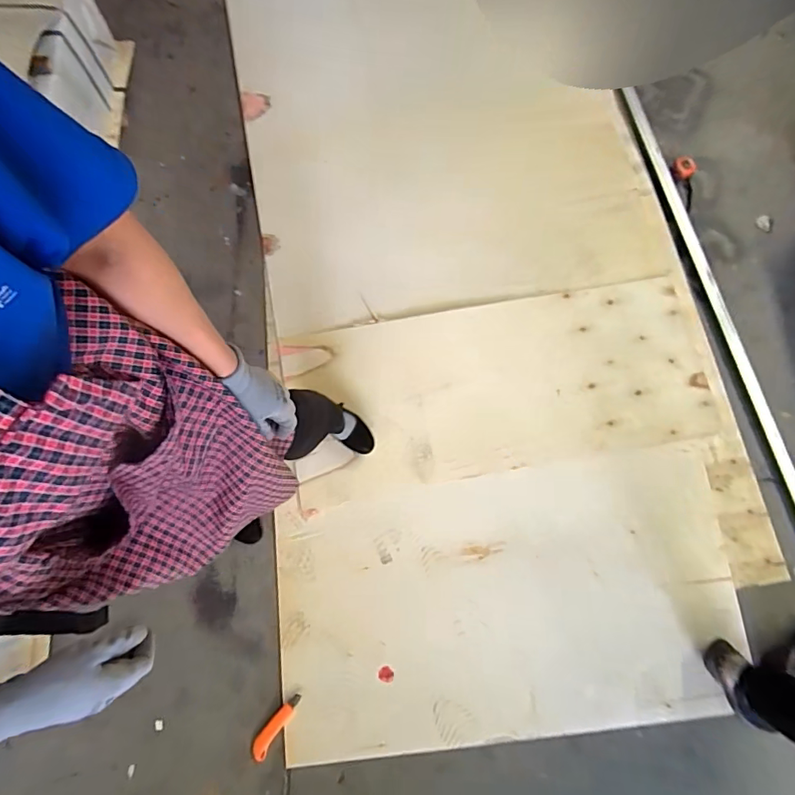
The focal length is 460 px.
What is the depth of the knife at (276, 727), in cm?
116.3
